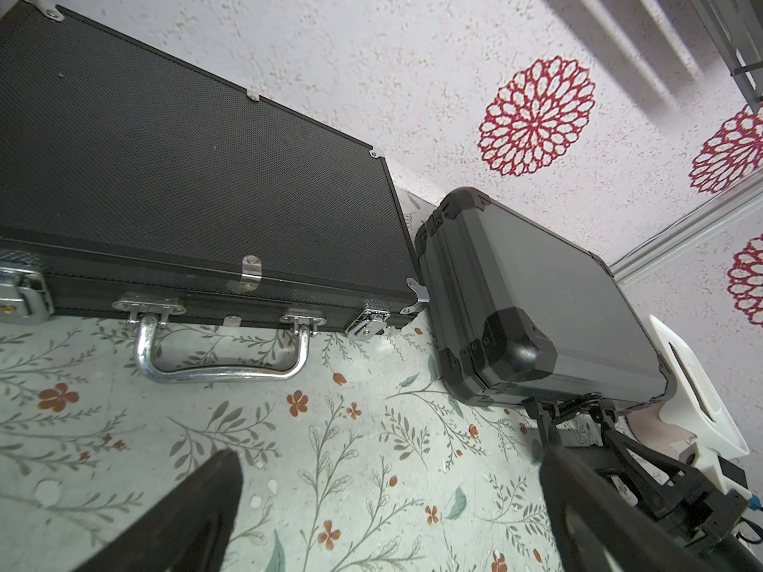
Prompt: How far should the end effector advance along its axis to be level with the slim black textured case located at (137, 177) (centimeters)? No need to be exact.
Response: approx. 14cm

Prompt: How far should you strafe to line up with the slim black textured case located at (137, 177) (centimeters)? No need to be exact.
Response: 16cm left

